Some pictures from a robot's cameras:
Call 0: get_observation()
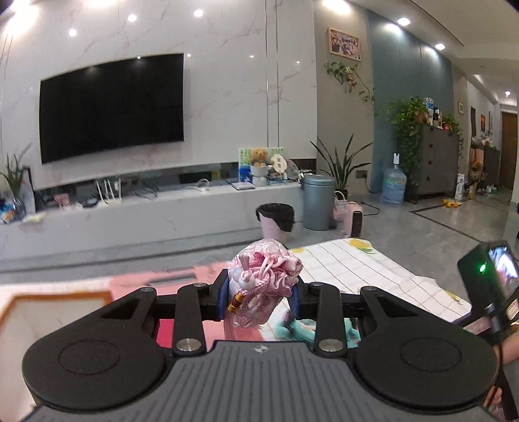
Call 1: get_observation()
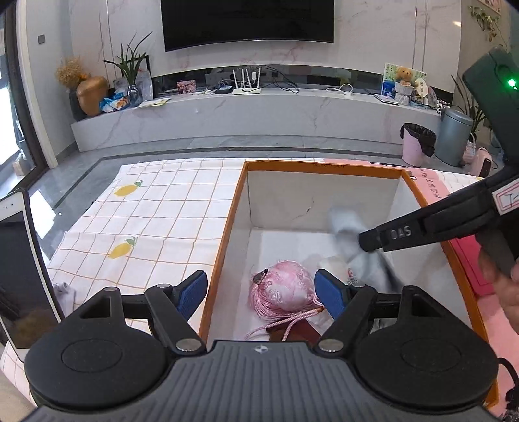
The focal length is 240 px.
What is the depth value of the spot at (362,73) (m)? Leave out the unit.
1.50
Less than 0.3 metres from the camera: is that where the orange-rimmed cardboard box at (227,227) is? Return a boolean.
True
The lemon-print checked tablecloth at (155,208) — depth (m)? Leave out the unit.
0.41
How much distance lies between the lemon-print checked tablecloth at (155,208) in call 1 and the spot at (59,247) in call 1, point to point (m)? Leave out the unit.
0.22
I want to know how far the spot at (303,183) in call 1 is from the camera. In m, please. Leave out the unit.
0.31
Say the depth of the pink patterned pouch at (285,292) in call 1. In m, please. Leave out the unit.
0.25
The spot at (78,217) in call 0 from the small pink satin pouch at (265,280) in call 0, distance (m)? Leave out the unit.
1.80
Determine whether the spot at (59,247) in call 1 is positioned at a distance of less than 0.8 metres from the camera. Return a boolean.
True
